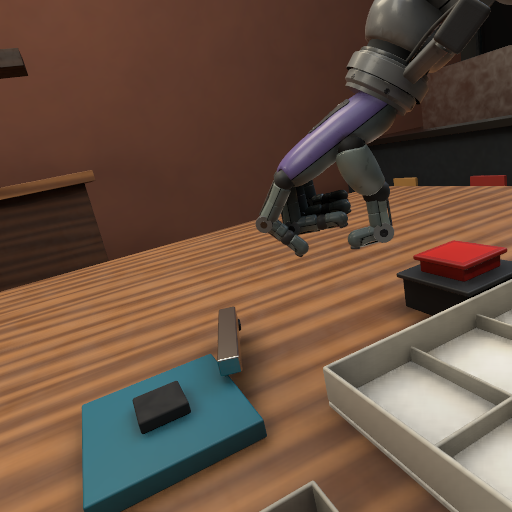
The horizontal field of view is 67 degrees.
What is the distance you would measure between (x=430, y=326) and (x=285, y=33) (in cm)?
394.6

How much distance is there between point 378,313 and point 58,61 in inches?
132.17

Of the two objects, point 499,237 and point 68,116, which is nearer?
point 499,237

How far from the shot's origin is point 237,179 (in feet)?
12.127

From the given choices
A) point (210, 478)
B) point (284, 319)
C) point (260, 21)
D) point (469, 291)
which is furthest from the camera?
point (260, 21)

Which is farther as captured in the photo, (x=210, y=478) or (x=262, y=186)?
(x=262, y=186)

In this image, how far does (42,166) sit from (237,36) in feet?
6.640

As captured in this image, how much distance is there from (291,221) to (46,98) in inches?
129.79

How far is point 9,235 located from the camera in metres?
1.760

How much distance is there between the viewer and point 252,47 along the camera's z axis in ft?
11.654

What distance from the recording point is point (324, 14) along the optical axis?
379.4cm

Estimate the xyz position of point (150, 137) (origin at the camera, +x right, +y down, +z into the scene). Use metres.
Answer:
(-0.904, -1.015, 3.312)

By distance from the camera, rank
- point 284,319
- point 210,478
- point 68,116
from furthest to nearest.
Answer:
1. point 68,116
2. point 284,319
3. point 210,478

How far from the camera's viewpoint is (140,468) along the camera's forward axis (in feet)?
0.942

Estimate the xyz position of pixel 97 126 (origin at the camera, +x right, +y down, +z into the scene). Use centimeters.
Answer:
(-128.4, -104.9, 313.2)

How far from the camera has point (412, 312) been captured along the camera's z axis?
1.545 ft

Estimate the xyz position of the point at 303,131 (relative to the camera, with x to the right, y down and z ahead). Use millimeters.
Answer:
(480, -1257, 3904)

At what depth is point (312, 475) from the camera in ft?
0.894

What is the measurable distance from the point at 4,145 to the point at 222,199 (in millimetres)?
1770

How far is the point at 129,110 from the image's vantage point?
3211 mm

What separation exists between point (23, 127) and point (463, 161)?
3.073m

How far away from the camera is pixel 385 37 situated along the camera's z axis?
0.913ft
